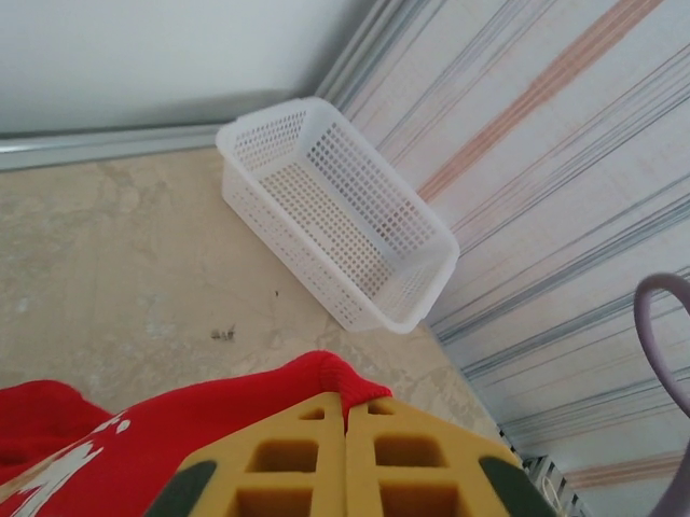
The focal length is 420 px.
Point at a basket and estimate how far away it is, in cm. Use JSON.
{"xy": [307, 183], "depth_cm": 71.6}
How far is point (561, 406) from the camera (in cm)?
66.2
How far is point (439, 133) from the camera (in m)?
0.667
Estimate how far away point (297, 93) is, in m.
0.822
